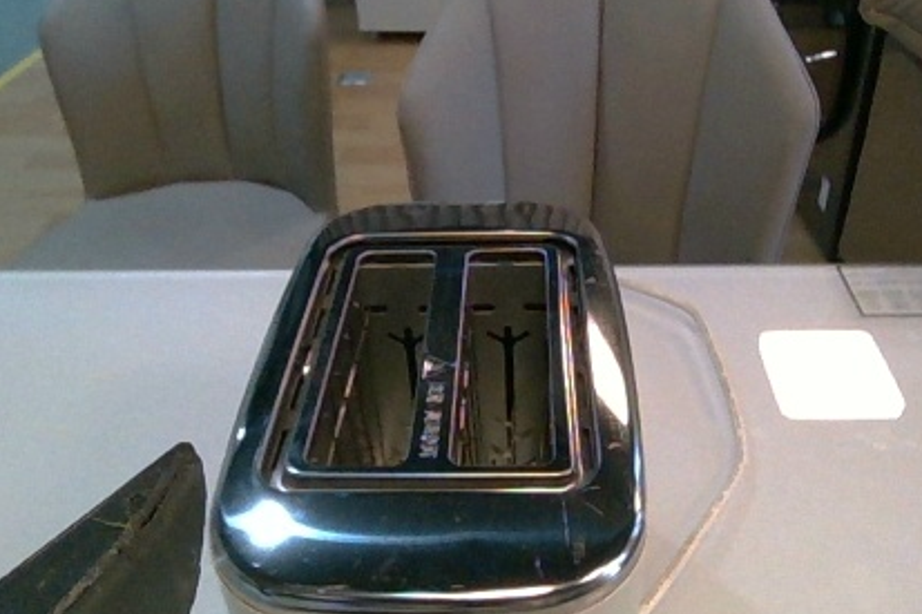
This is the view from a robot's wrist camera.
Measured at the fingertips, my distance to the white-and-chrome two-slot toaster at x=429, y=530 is 195 mm.
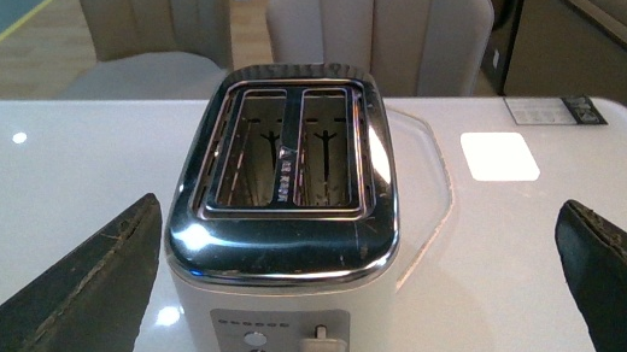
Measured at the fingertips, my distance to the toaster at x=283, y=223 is 202 mm.
